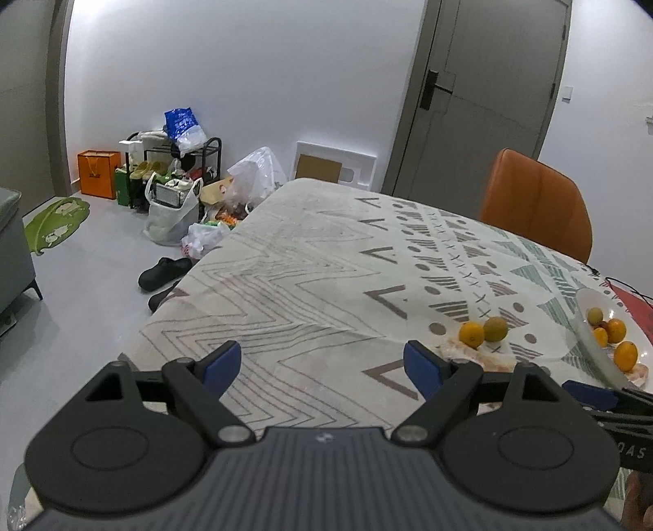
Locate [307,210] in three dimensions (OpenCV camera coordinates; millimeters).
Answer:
(-22, -86, 413)

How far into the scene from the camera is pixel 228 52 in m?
1.329

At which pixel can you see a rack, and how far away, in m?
(216, 156), 1.668 m

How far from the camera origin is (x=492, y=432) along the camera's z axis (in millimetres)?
54

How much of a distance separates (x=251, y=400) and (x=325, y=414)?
0.047 m

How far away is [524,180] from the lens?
2.247ft

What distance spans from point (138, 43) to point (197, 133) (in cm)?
87.4

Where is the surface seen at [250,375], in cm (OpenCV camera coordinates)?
(-4.9, 6.8, 19.2)

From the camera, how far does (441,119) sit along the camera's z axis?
1.408 metres

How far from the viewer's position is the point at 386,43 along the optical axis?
1225 millimetres

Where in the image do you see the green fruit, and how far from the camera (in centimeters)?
[495,329], 25.4 centimeters

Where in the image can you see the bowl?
(588,339)

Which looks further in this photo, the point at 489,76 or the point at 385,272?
the point at 489,76

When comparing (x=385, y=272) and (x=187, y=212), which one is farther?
(x=187, y=212)

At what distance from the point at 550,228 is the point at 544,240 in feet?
0.143

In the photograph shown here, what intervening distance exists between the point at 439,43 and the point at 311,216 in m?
1.501

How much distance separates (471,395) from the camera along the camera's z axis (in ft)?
0.261

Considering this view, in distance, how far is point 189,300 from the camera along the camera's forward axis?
0.763 feet

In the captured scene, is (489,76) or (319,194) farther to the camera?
(489,76)

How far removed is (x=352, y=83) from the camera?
1.380 m
